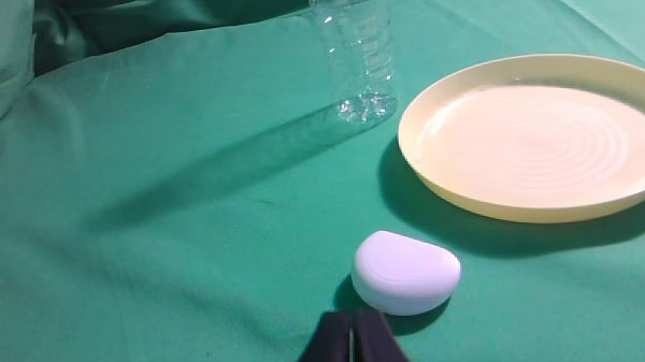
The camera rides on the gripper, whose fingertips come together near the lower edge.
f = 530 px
Question: Side of the small white rounded case seen at 405,272 with respect to the end effector: left or right?
A) right
B) left
Answer: A

Question: Would a 0.31 m advance of the TCP along its approach vector fall short of the small white rounded case seen at 405,272?
A) No
B) Yes
Answer: A

